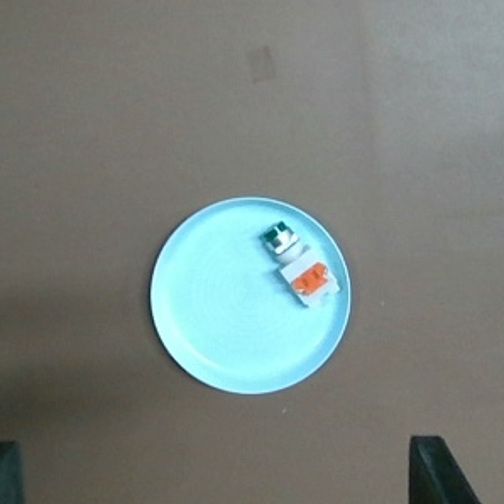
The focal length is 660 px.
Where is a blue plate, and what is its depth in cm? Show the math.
Pixel: (234, 325)
Edge pixels: (152, 315), (347, 276)
Span in pixels = √((347 − 152)² + (315 − 276)²) = 199 px
Actual span ≈ 18.4 cm
Distance = focal length × actual span ÷ span in pixels = 660 × 18.4 ÷ 199 = 61.0 cm
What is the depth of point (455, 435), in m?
0.634
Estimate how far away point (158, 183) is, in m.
0.613
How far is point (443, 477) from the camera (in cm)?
12.8
